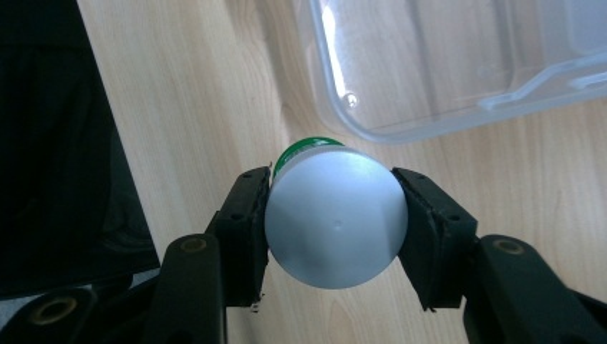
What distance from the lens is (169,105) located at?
9.79 inches

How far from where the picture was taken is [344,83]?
10.11 inches

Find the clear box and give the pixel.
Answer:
(458,65)

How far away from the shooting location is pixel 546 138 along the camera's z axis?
27.5 cm

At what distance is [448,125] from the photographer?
267 millimetres

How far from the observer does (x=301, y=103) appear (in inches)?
10.07

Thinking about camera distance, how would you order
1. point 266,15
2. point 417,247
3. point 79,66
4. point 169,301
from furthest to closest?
point 79,66, point 266,15, point 417,247, point 169,301

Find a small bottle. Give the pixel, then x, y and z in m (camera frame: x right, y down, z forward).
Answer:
(335, 218), at (0.009, 0.012, 0.083)

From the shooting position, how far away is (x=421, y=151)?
10.52 inches

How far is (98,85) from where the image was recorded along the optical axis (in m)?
0.288

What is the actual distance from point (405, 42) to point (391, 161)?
9.9 cm

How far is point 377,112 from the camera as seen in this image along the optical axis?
261mm

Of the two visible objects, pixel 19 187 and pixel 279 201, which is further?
pixel 19 187

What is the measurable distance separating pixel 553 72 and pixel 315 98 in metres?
0.211

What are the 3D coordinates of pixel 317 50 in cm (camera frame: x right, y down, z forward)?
(1.1, -9.8, 25.3)

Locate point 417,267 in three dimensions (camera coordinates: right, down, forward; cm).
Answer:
(3.0, 2.5, 8.0)

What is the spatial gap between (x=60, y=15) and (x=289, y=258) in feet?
1.045

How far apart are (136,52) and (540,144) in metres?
0.351
